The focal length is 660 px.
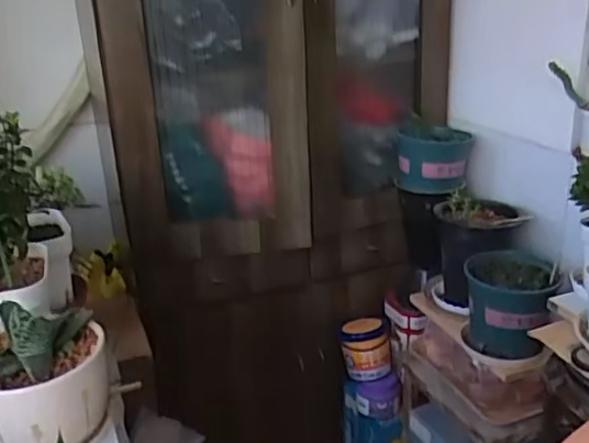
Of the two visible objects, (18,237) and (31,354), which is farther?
(18,237)

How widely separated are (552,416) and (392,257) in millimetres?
784

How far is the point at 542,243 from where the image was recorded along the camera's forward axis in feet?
4.543

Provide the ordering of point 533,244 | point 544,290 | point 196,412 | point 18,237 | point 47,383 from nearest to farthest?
point 47,383 → point 18,237 → point 544,290 → point 533,244 → point 196,412

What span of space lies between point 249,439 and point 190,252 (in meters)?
0.609

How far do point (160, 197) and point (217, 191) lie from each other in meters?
0.132

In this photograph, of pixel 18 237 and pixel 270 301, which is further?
pixel 270 301

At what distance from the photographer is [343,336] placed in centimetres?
176.2

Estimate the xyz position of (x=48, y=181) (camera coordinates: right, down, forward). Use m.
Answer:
(-0.489, -0.078, 1.345)

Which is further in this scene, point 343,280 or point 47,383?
point 343,280

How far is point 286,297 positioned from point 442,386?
0.461 m

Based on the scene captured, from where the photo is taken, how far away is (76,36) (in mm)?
1667

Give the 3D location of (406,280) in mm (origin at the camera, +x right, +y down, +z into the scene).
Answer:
(320, 170, 1856)

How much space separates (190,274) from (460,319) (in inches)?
24.92

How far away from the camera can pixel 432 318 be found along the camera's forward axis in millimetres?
1497

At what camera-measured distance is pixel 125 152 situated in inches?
53.56

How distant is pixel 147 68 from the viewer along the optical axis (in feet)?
4.509

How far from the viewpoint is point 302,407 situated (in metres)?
1.842

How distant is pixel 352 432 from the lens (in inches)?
71.34

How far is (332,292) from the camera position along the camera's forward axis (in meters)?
1.740

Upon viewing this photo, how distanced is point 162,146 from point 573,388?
3.145ft

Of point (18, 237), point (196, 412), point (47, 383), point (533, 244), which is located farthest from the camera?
point (196, 412)

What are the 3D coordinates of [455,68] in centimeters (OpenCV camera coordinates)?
(48.2, -45.7, 194.4)
